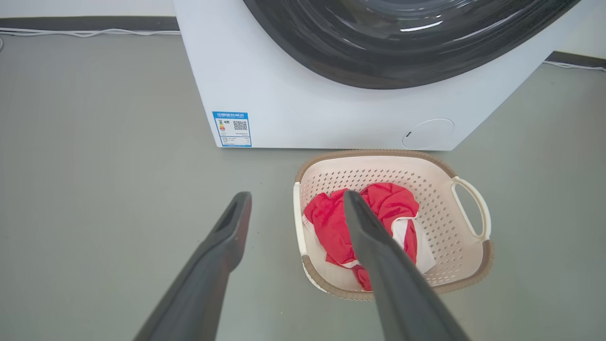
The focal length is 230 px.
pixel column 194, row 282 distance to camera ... 0.06 m
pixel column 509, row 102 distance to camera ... 0.75 m
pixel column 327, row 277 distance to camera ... 0.41 m
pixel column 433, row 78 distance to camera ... 0.38 m
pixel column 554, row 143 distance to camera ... 0.68 m
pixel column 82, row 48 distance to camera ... 0.72 m
